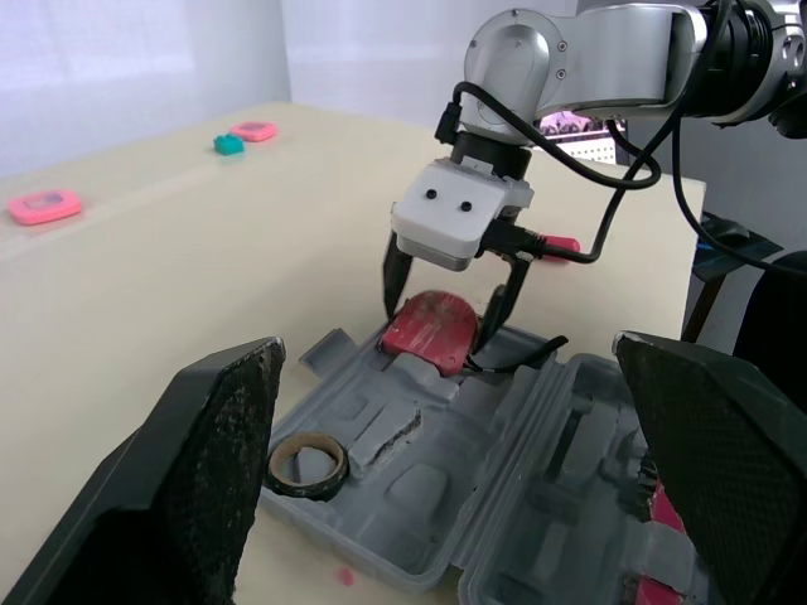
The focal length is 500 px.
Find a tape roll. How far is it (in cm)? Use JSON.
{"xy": [323, 490], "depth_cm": 24.7}
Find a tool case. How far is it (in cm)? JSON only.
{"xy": [506, 478], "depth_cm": 25.6}
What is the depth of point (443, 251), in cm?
27.2
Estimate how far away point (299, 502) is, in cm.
24.5
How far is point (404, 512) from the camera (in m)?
0.243
